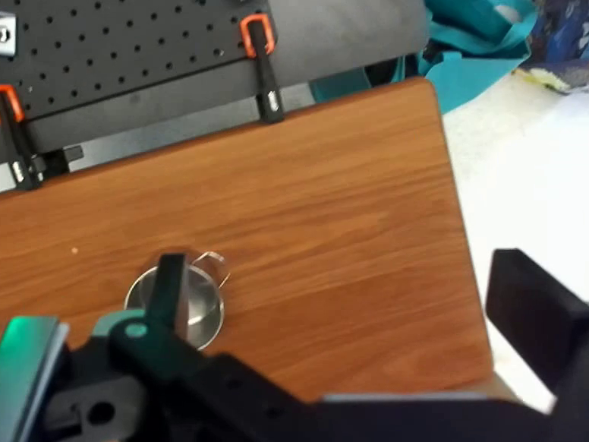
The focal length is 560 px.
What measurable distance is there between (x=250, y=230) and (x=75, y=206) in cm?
18.3

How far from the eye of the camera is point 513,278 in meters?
0.15

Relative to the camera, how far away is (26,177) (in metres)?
0.53

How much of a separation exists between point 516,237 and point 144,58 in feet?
3.65

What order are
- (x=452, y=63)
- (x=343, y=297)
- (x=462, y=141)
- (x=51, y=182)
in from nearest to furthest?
(x=51, y=182) → (x=343, y=297) → (x=452, y=63) → (x=462, y=141)

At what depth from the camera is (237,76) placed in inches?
22.32

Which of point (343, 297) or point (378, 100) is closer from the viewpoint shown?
point (378, 100)

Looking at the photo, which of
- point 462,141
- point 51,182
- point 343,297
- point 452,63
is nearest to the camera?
point 51,182

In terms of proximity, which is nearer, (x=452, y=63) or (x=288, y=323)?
(x=288, y=323)

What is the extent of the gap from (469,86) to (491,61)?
0.08 metres

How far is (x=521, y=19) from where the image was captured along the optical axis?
1.07m

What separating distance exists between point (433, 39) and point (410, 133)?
1.912 ft

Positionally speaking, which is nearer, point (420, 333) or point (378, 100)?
point (378, 100)

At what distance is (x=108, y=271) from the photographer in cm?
57.4

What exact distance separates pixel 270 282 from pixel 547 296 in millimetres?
473

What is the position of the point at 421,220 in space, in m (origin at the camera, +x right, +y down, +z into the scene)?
(0.132, -0.001, 0.599)

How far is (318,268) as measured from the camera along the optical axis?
0.60 metres

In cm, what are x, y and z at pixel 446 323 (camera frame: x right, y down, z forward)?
(16.5, 11.1, 63.0)

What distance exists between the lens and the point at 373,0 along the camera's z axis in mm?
564

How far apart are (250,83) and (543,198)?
103.6 cm

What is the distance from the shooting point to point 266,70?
54.5 centimetres

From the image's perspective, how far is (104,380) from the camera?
0.10m

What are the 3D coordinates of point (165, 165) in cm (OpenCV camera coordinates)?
(-13.3, -5.6, 55.8)
